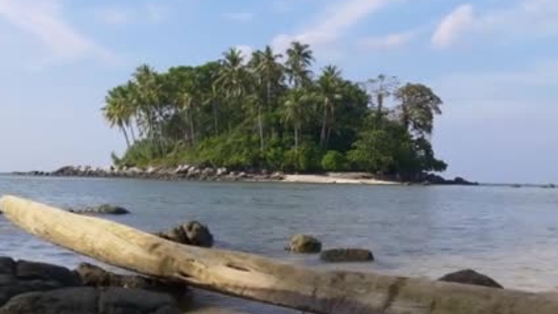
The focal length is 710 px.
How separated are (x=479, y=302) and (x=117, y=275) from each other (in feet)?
16.6

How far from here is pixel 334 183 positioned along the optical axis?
254 ft

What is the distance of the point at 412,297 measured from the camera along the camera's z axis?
5269 millimetres

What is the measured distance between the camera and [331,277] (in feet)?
19.1

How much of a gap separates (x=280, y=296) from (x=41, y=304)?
1937 mm

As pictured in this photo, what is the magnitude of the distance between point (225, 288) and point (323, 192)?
45.1 m

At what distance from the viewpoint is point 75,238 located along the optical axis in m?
9.03

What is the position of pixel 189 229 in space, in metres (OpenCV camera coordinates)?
(-1.75, 1.42, 13.98)

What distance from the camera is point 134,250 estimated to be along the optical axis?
786 cm

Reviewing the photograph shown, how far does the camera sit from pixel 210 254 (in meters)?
6.99

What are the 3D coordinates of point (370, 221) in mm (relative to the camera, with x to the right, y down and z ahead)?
(3133, 2193, 24037)

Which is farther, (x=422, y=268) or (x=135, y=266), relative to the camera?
(x=422, y=268)

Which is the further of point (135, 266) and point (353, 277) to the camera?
point (135, 266)

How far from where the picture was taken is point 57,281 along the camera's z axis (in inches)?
271

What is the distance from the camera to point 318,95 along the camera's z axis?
79279mm

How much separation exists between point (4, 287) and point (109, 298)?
1.04 metres

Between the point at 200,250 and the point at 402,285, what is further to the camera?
the point at 200,250

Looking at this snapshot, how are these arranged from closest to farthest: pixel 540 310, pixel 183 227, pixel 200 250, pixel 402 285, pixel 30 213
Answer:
1. pixel 540 310
2. pixel 402 285
3. pixel 200 250
4. pixel 30 213
5. pixel 183 227

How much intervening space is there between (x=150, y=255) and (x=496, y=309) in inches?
159

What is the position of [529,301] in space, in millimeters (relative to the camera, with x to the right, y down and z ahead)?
(1680, 968, 4682)

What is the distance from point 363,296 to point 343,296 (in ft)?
0.64

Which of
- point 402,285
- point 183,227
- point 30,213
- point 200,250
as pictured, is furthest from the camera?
point 183,227

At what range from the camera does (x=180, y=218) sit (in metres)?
24.1
